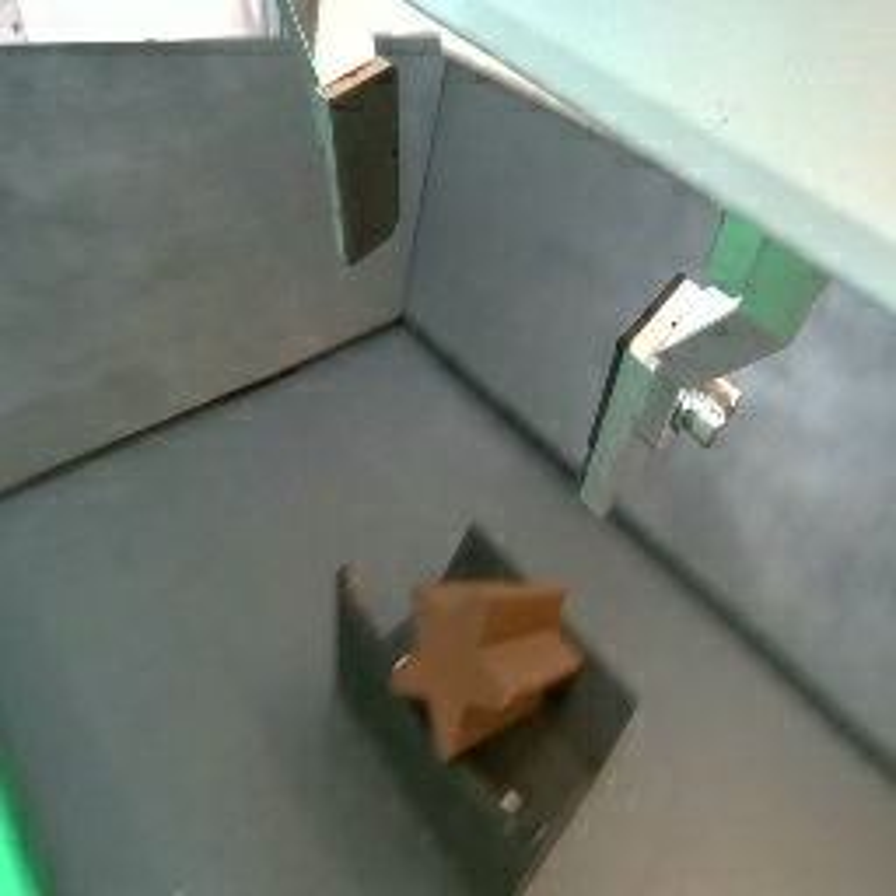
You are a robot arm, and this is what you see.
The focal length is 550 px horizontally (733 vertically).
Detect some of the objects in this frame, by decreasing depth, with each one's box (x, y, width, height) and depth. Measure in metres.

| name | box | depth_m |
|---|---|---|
| brown star-shaped block | [392, 581, 192, 179] | 0.217 |
| black metal bracket | [336, 525, 301, 371] | 0.210 |

